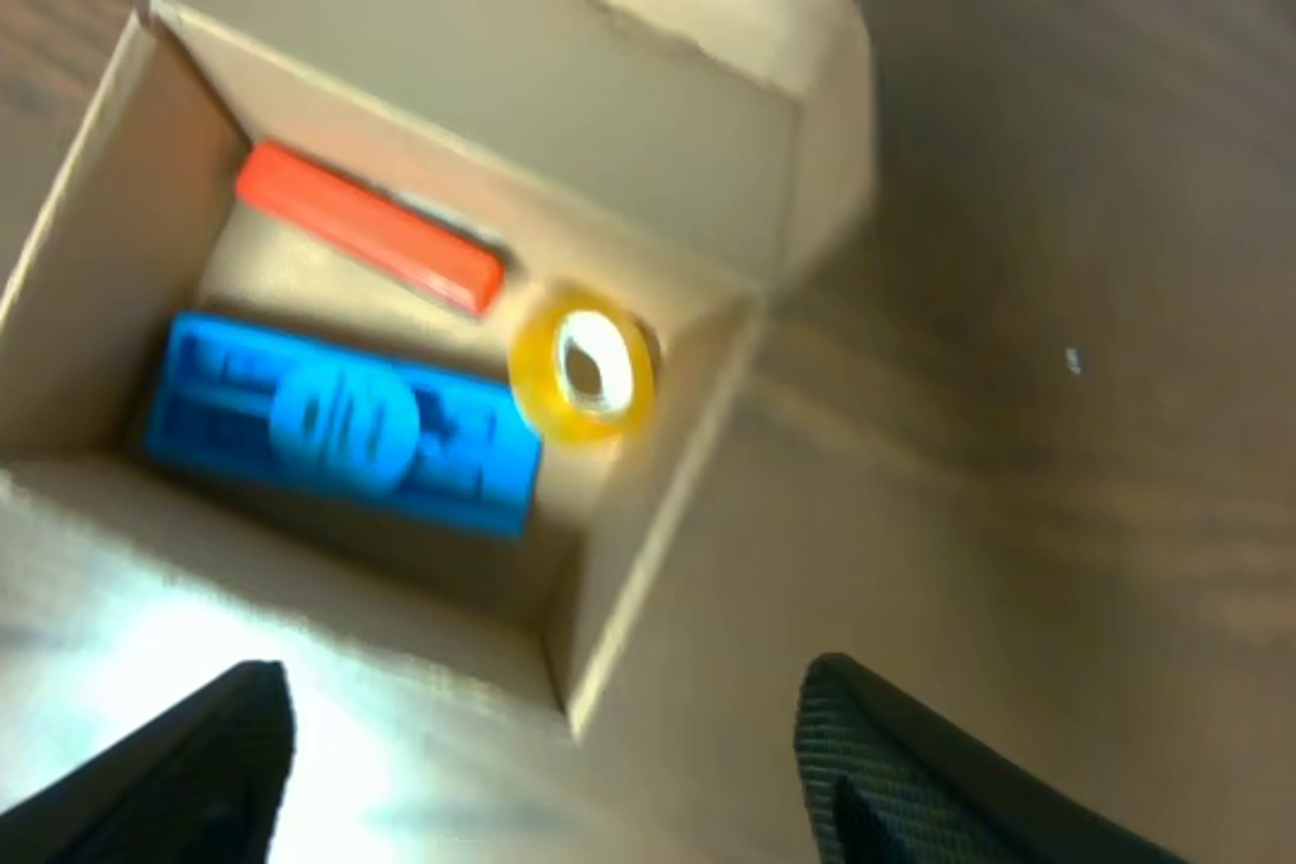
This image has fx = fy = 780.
Of left or right, which half of the picture lacks the orange marker at (286, 183)? -> right
For the quickest grab of the orange marker at (286, 183), should the gripper parked at the left or right edge of the picture be used? -> left
